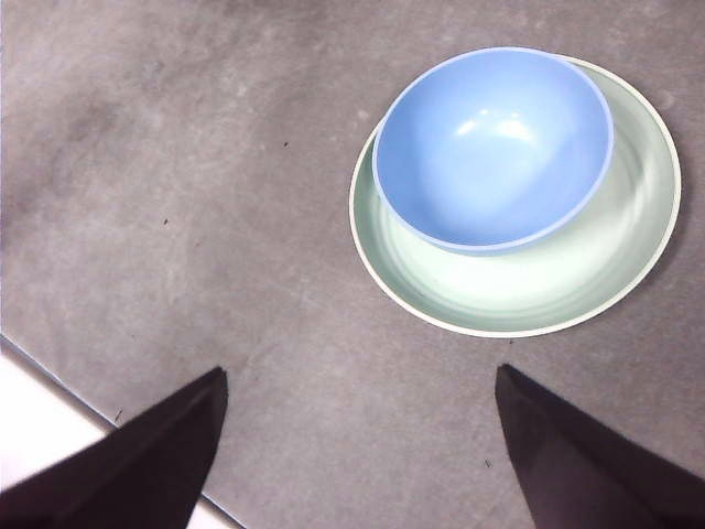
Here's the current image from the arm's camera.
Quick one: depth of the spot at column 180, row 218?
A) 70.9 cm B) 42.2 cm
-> B
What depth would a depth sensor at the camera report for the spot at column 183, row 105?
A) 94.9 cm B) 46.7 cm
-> B
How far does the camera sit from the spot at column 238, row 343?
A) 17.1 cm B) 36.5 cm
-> B
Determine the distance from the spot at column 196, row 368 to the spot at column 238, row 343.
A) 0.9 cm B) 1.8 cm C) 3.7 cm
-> C
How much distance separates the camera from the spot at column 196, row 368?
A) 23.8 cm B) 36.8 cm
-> B
